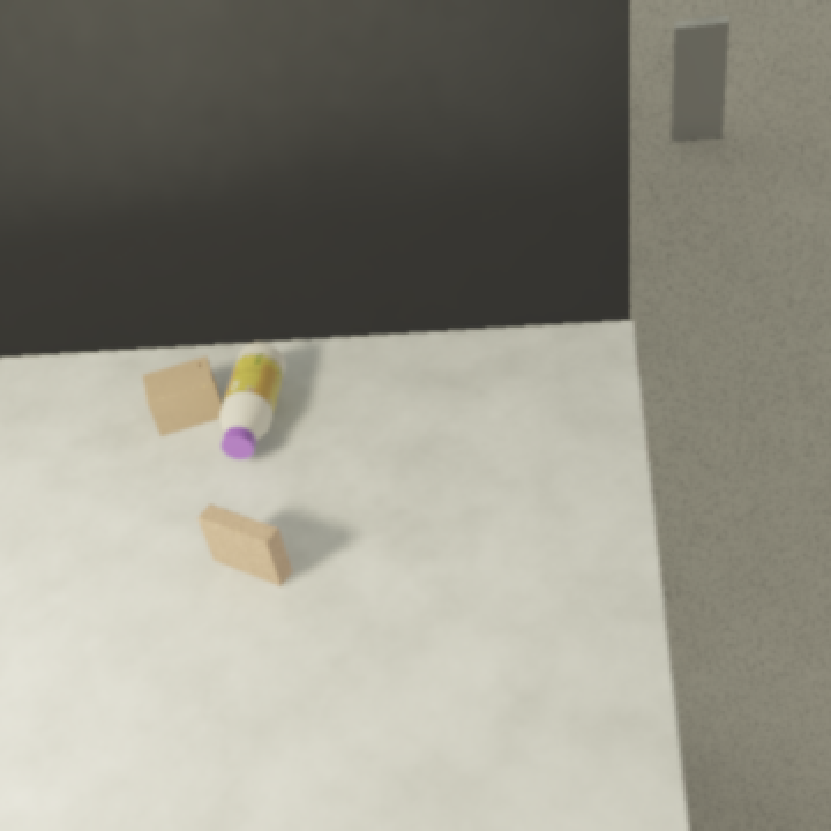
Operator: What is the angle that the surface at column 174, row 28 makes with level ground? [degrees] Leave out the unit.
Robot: 90
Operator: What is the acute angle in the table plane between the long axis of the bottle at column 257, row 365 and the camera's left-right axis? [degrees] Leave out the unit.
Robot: 85
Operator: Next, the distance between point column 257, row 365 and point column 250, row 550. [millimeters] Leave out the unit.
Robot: 221
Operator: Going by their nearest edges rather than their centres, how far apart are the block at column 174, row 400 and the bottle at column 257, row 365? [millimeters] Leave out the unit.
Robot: 8
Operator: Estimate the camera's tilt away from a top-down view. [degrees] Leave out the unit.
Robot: 49
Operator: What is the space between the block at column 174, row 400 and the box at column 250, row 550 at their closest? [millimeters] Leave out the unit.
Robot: 165
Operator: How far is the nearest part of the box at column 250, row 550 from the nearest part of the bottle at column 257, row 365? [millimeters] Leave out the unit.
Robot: 95
